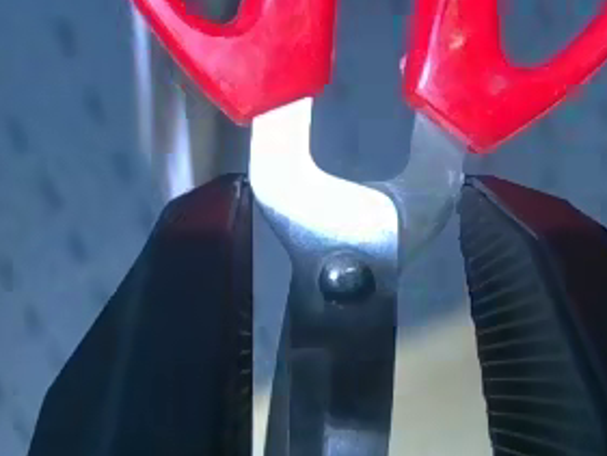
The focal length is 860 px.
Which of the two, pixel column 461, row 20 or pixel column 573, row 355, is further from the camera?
Pixel column 461, row 20
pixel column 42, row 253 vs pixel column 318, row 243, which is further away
Pixel column 42, row 253
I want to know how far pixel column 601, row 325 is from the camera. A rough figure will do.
7 cm
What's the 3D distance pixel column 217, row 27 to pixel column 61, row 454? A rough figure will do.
5 cm
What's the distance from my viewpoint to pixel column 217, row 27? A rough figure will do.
9 cm
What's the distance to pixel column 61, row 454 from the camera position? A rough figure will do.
7 cm
